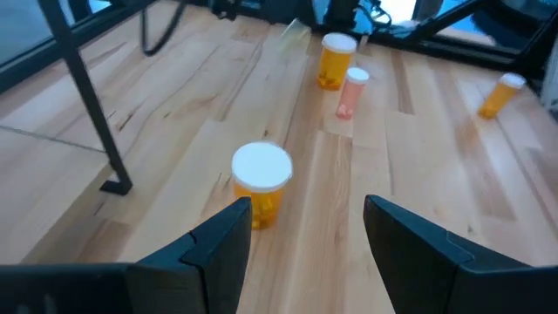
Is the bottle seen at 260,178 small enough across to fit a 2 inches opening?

Yes.

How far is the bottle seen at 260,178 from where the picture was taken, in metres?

About 0.201 metres.

